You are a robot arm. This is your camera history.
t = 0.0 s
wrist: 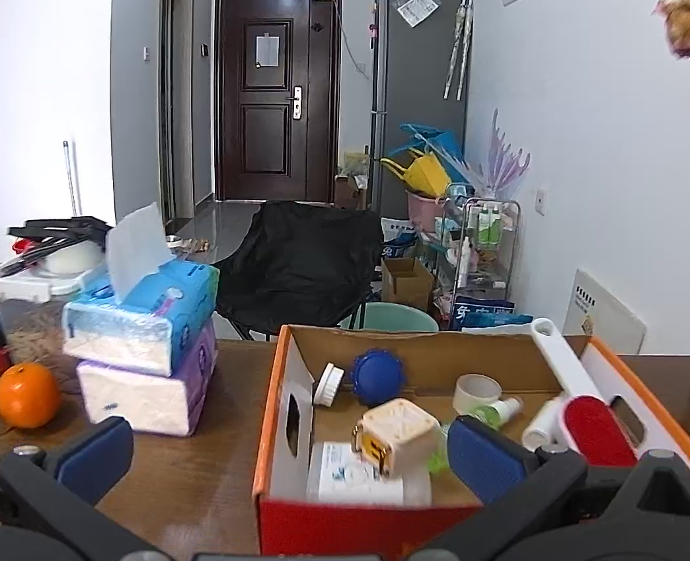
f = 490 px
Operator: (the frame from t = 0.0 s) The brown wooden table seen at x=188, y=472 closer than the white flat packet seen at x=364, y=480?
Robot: no
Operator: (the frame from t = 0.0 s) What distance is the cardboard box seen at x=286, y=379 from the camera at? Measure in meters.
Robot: 0.395 m
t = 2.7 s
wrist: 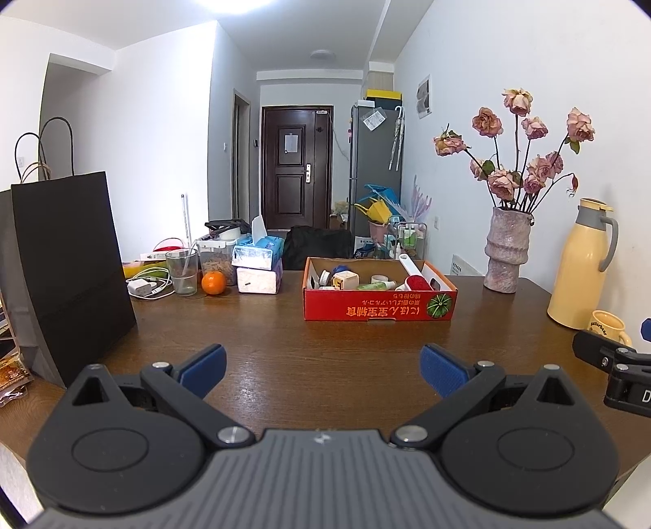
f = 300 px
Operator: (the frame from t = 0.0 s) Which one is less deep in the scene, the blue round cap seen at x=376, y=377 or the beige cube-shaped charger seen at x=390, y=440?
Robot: the beige cube-shaped charger
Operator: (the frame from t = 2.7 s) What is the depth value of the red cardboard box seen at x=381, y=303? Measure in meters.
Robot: 0.612 m
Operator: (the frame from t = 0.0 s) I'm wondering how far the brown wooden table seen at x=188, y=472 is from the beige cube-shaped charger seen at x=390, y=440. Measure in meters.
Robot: 0.171 m
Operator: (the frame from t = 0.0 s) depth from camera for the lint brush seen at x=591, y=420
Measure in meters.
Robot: 0.364 m
